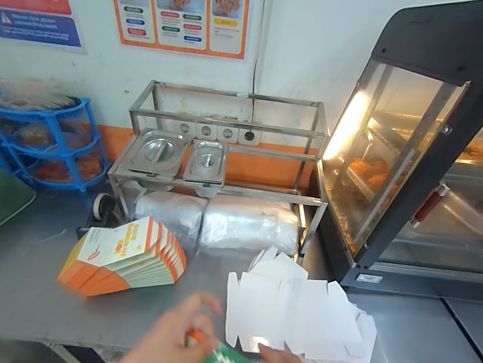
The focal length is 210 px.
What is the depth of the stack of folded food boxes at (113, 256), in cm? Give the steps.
Edges: (57, 278), (185, 257)
Actual size ≈ 33.6 cm
Size in pixels = sqrt((185 - 57)^2 + (278 - 257)^2) = 130 px
Depth = focal length * actual size / size in pixels = 210 * 33.6 / 130 = 54.3 cm
